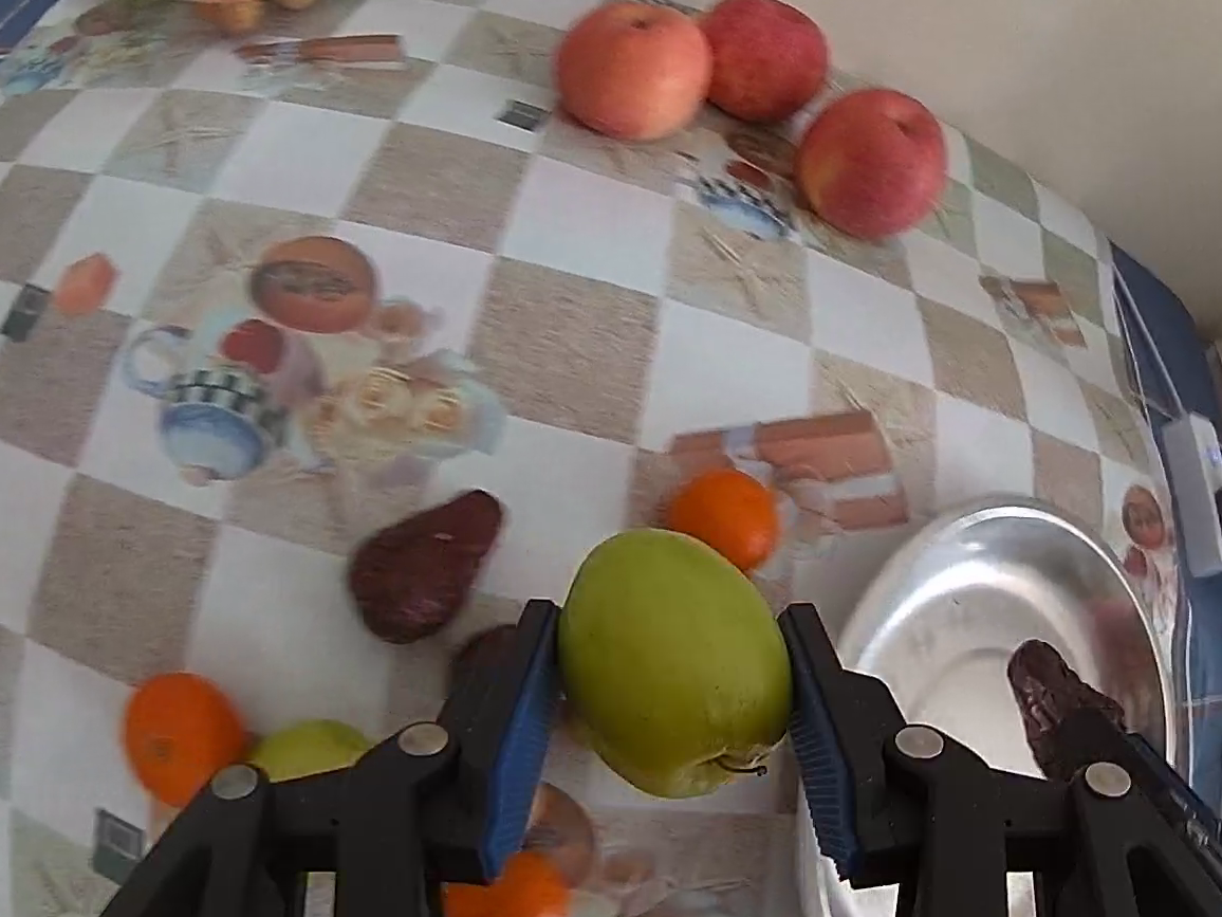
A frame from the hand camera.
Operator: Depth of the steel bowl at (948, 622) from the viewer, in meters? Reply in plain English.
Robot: The z-distance from the camera to the steel bowl at (948, 622) is 0.243 meters.
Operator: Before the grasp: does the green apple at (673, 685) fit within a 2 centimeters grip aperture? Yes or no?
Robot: no
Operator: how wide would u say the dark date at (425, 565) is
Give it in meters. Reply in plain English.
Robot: The span of the dark date at (425, 565) from edge to edge is 0.031 meters.
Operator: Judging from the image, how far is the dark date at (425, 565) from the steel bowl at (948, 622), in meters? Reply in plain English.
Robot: Between the dark date at (425, 565) and the steel bowl at (948, 622), the distance is 0.202 meters.
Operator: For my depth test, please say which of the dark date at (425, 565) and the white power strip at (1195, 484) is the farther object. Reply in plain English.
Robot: Ranking the dark date at (425, 565) and the white power strip at (1195, 484) by depth, the farther comes out as the white power strip.
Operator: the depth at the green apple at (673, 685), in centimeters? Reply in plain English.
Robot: The distance between the lens and the green apple at (673, 685) is 9.1 centimeters.
